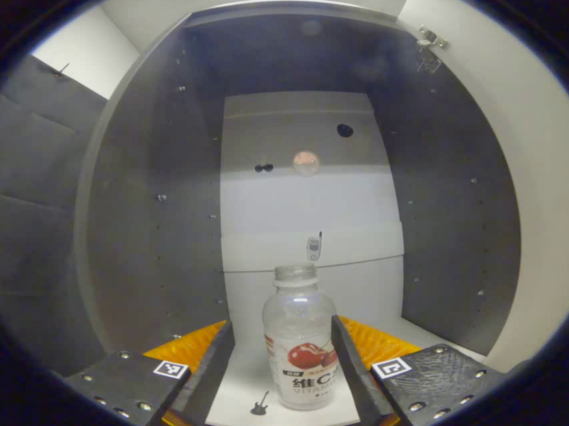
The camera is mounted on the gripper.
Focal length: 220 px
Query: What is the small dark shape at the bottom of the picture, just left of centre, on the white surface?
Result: It is a small guitar-shaped picture or sticker.
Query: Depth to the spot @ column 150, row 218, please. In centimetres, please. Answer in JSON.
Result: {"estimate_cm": 15.7}
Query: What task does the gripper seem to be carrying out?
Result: It seems to be grasping or placing a bottle.
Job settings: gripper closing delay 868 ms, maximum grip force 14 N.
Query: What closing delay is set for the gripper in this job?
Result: The gripper closing delay is set to 868 ms.
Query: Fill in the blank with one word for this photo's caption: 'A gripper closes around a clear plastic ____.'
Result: Bottle
